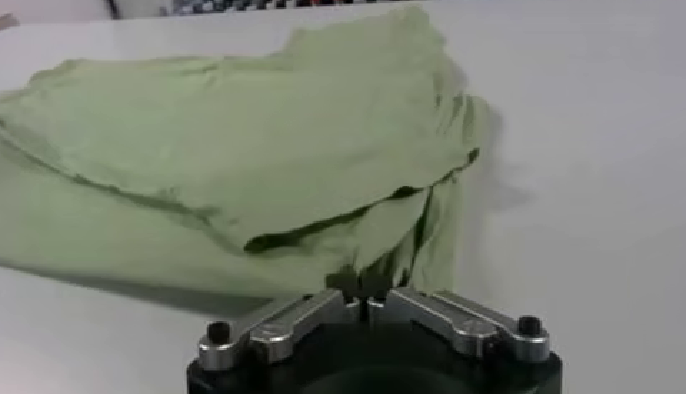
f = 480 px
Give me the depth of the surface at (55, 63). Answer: 676 mm
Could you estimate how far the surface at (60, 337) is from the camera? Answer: 282 mm
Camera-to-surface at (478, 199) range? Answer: 314 mm
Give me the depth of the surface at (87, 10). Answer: 2400 mm
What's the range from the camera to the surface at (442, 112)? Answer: 388 mm
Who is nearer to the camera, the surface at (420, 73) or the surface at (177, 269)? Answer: The surface at (177, 269)
